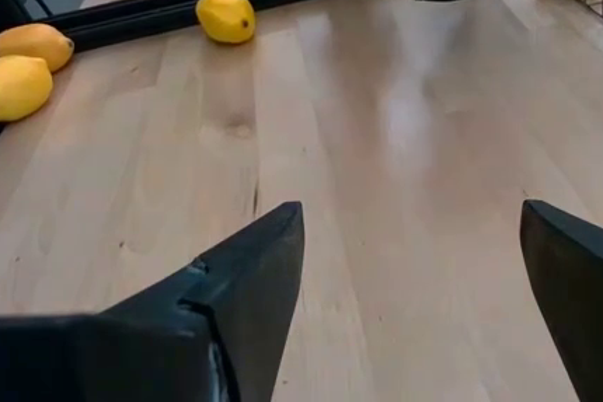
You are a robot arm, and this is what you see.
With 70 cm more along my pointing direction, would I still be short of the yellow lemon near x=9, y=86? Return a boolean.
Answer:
False
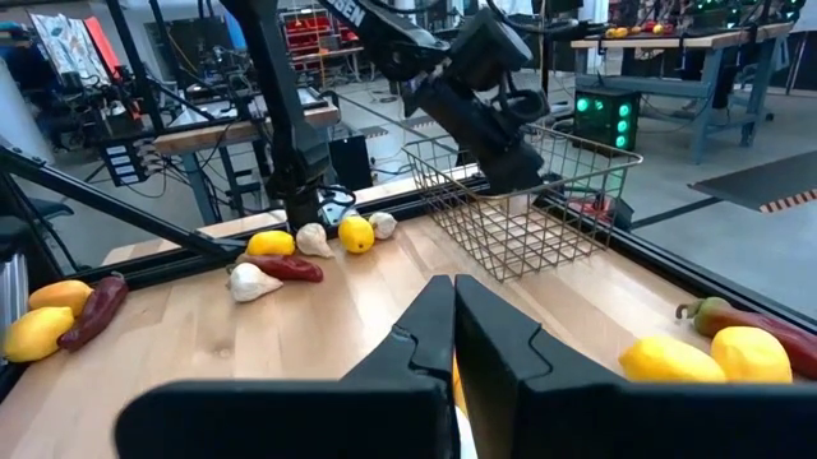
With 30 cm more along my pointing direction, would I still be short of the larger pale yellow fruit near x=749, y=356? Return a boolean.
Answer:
False
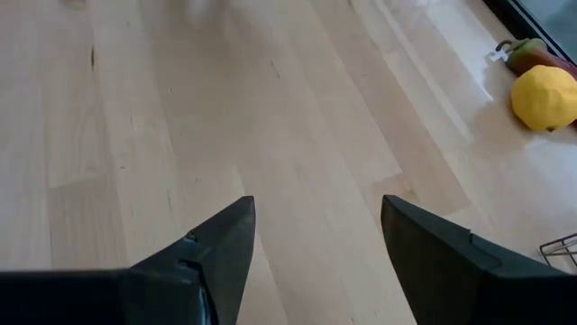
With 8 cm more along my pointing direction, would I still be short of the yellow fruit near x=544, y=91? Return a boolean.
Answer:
True
